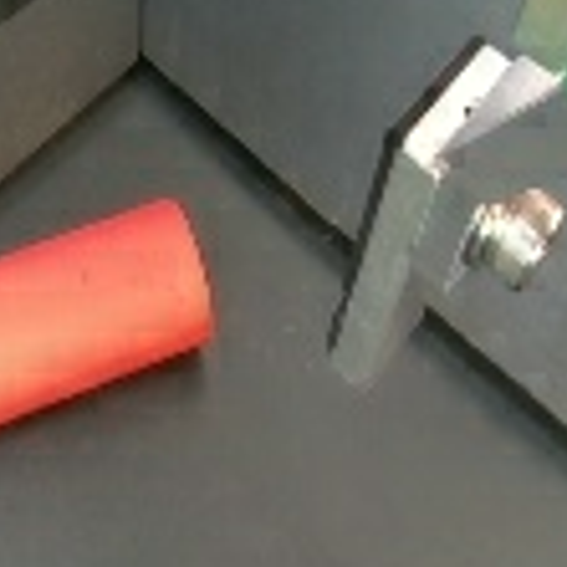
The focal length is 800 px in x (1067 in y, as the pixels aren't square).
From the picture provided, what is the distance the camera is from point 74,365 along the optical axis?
0.296m

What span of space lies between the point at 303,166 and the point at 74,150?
11.0cm

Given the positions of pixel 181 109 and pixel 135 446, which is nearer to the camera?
pixel 135 446

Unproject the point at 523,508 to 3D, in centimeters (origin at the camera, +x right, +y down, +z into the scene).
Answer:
(9.0, 6.5, 32.9)

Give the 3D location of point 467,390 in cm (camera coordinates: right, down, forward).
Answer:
(7.4, 3.3, 35.1)

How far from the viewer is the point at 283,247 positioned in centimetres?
37.2

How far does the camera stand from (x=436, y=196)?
0.383 ft

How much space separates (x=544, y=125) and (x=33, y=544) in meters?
0.235

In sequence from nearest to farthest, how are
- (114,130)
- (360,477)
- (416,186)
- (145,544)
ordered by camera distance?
(416,186), (145,544), (360,477), (114,130)

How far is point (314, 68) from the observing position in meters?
0.377

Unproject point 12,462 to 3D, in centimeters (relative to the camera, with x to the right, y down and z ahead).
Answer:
(-10.5, 5.3, 29.9)

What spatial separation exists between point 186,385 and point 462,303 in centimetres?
11.7

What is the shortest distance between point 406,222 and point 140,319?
7.79 inches

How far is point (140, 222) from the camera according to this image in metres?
0.320

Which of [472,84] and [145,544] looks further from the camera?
[145,544]

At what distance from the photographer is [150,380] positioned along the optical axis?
0.328m

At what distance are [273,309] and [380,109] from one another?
8.1 centimetres

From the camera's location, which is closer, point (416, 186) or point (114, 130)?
point (416, 186)

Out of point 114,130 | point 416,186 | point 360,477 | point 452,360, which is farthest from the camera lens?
point 114,130

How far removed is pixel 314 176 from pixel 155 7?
108 mm

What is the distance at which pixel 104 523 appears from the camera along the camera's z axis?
29.5 cm

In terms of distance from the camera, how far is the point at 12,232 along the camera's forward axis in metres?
0.352

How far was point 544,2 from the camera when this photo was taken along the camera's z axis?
4.12 inches
